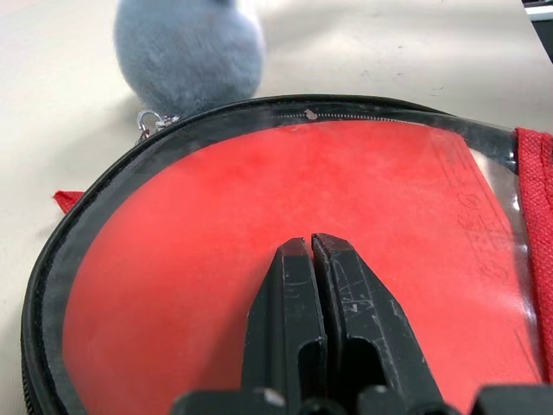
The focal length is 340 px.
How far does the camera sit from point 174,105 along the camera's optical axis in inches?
6.95

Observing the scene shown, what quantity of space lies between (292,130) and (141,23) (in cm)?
8.4

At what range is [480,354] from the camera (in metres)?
0.089

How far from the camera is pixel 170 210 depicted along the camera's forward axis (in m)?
0.125

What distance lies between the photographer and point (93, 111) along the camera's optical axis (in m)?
0.197

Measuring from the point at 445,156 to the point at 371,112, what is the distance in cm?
4.1

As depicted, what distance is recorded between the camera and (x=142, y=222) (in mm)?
121

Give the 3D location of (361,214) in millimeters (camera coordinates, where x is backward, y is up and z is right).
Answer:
(-121, -2, 30)

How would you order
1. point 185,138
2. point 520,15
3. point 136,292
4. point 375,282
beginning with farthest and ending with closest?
point 520,15 > point 185,138 > point 136,292 > point 375,282

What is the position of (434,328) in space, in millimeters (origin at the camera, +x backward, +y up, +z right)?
(-93, -33, 44)

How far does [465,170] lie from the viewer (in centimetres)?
13.6

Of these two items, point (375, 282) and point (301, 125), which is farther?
point (301, 125)

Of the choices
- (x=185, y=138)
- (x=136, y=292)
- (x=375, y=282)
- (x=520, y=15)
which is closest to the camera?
(x=375, y=282)

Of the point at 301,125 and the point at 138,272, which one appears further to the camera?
the point at 301,125

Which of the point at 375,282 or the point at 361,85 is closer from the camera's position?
the point at 375,282

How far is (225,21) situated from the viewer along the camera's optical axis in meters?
0.159

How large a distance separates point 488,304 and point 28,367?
0.125 meters

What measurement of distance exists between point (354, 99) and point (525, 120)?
0.091m

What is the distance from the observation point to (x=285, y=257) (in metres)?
0.085

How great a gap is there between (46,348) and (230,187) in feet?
0.250

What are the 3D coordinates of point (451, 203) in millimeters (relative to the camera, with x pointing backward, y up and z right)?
(-123, 2, 64)

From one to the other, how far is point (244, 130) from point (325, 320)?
0.360 feet

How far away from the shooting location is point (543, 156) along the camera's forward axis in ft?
0.450
